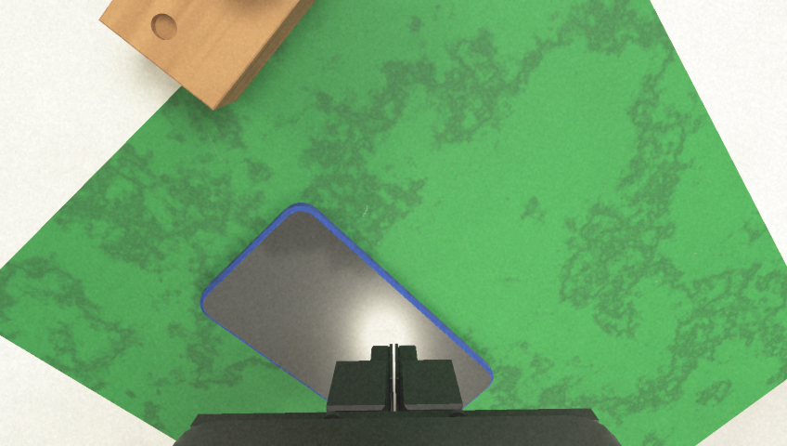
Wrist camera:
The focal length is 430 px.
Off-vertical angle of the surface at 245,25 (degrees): 90
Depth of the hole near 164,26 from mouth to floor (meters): 0.004
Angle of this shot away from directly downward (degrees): 22
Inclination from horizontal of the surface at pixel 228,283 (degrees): 0
